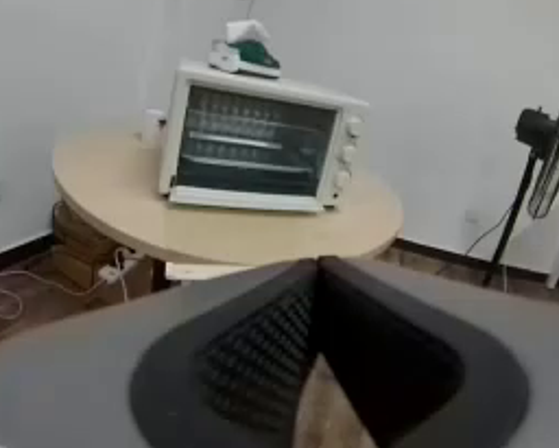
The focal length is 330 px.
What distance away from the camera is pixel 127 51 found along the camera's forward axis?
133.0 centimetres

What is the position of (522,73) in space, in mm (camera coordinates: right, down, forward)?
(1466, -788, 1516)

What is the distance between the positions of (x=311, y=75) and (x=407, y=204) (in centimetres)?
104.7

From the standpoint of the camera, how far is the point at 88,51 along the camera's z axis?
1.14 metres

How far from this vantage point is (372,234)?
71.9 centimetres

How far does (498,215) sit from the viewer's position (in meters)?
1.91

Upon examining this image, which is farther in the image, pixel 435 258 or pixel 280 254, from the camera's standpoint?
pixel 435 258

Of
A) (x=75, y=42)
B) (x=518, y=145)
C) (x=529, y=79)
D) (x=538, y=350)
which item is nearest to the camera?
(x=538, y=350)

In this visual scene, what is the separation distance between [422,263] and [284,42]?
1696 mm

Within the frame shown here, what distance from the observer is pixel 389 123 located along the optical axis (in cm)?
189.4

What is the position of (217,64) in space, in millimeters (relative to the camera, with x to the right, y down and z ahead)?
(-133, -315, 609)

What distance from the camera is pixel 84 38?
3.580 ft

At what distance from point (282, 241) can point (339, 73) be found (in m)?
1.60

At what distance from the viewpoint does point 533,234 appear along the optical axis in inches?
74.36

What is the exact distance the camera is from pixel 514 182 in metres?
1.80

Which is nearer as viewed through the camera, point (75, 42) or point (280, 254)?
point (280, 254)

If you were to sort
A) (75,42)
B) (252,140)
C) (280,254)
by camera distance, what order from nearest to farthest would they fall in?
(280,254)
(252,140)
(75,42)

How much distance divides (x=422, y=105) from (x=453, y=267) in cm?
107.7

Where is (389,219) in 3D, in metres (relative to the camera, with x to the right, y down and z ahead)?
(0.271, -0.002, 0.811)

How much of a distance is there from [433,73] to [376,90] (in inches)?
14.48

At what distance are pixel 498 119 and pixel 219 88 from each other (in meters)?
1.84

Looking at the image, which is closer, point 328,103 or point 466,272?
point 328,103

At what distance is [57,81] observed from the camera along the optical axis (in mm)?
1093
